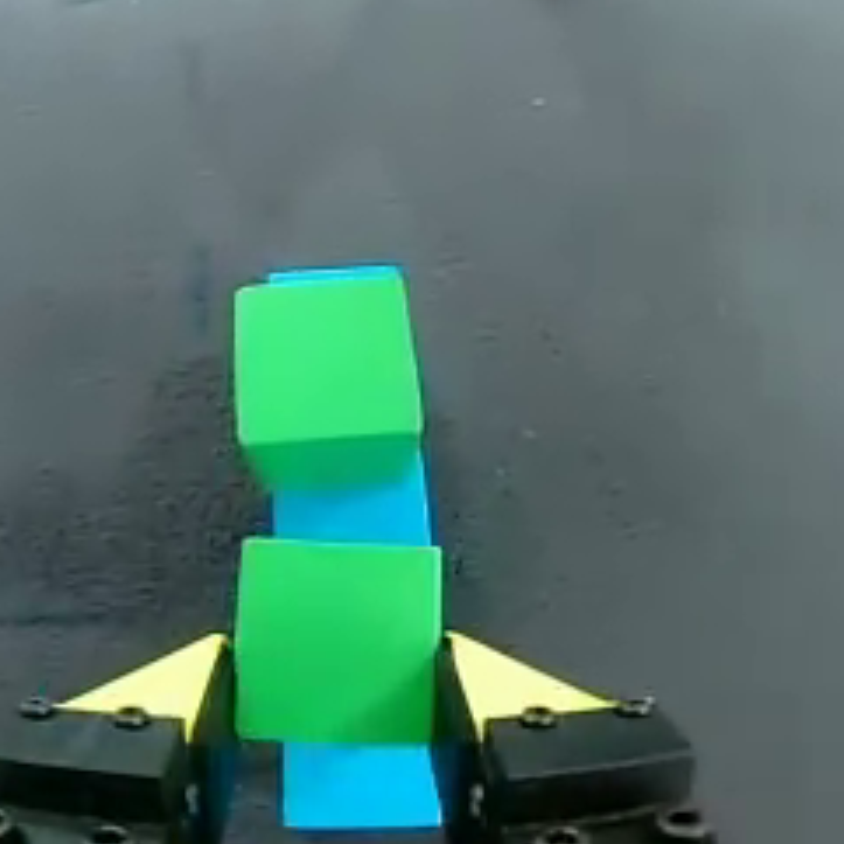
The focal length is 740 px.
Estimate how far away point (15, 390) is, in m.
0.19
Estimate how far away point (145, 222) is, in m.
0.21
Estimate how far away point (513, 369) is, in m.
0.19
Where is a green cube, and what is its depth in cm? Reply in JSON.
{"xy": [341, 639], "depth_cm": 10.7}
